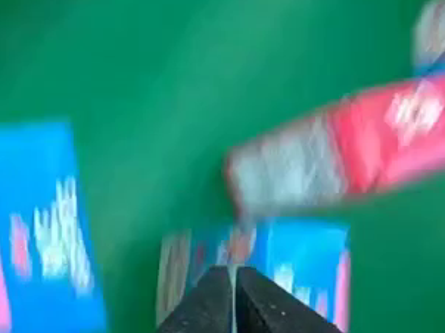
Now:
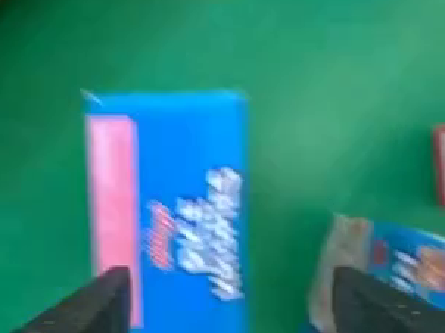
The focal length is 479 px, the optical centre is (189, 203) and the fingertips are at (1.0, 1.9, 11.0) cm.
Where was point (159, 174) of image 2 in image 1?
[11, 192]
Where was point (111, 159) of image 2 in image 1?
out of view
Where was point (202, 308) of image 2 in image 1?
[63, 300]
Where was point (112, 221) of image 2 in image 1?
out of view
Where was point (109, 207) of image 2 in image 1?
out of view
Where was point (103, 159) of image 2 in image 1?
out of view
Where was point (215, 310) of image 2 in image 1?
[75, 300]
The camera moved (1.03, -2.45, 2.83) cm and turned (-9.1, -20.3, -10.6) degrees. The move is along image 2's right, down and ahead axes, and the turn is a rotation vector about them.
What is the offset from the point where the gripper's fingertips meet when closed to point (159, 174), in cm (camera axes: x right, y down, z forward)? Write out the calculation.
Match in image 1: (11, 192)
Lens distortion: small
Corrected for the turn = (11, 192) rotated by (9.1, 20.3, 10.6) degrees = (198, 102)
Parallax in y = 102 − 174 = -72 px
Pixels from centre = 102 − 203 = -101 px
Depth = (focal length × move down − pixels from centre × move ahead) ÷ parallax = (479 × (-2.45) − (-101) × 2.83) ÷ (-72) = (-1173.55 − (-285.83)) ÷ (-72) = -887.72 ÷ (-72) = 12.3 cm
Right of the camera = (x − centre x) × depth ÷ focal length = (159 − 189) × 12.3 ÷ 479 = -0.8 cm
Down from the camera = (y − centre y) × depth ÷ focal length = (174 − 203) × 12.3 ÷ 479 = -0.7 cm
Offset = (right, down, depth) − fingertips = (-0.8, -0.7, 12.3) − (1.0, 1.9, 11.0) = (-1.8, -2.6, 1.3) cm
If I closed now, would that point be between the fingertips? no
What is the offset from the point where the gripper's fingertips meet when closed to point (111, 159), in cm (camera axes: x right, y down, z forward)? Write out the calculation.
Match in image 1: out of view, so can't triangulate
Depth by eye ≈ 12.5 cm
Right of the camera = (x − centre x) × depth ÷ focal length = (111 − 189) × 12.5 ÷ 479 = -2.0 cm
Down from the camera = (y − centre y) × depth ÷ focal length = (159 − 203) × 12.5 ÷ 479 = -1.1 cm
Offset = (right, down, depth) − fingertips = (-2.0, -1.1, 12.5) − (1.0, 1.9, 11.0) = (-3.0, -3.0, 1.5) cm
If I closed now, would that point be between the fingertips? no
